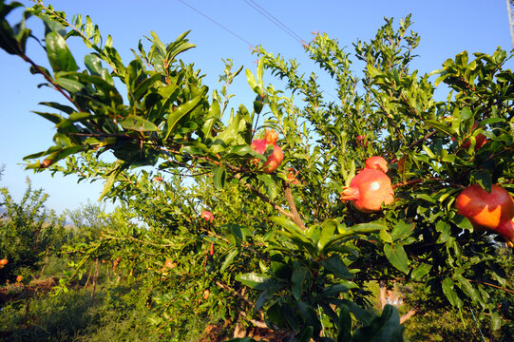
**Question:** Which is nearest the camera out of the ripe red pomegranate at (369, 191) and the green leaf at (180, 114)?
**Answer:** The green leaf

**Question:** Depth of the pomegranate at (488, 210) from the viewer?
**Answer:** About 46.1 centimeters

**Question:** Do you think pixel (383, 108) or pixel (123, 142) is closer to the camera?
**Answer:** Pixel (123, 142)

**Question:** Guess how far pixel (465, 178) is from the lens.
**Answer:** About 50.1 centimeters

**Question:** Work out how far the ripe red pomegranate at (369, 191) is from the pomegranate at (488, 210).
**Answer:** About 17.4 centimeters

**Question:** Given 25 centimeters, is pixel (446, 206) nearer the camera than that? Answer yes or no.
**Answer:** No

